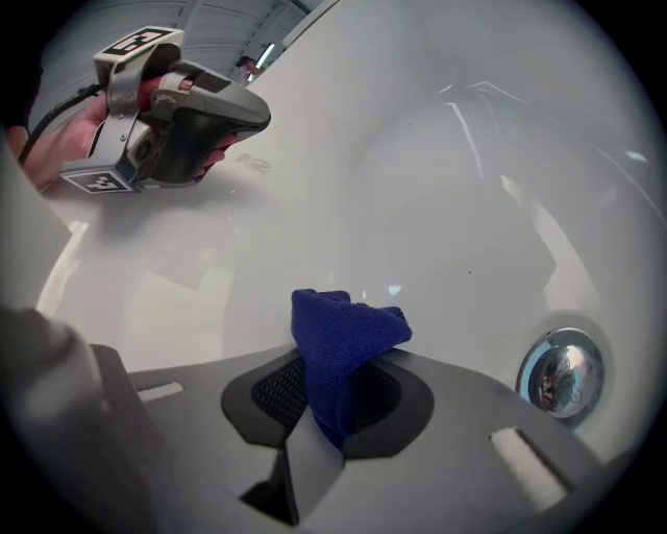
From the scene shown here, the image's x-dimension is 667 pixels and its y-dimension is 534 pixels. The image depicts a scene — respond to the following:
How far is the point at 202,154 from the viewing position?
102 millimetres

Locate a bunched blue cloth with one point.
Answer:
[344, 329]

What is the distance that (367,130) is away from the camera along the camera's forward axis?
411 mm

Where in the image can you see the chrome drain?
(562,373)

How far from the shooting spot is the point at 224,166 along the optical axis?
196 millimetres

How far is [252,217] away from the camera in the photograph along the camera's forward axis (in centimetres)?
20.1

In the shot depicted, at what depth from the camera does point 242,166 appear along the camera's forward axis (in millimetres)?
216

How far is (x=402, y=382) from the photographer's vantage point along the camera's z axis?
55 mm
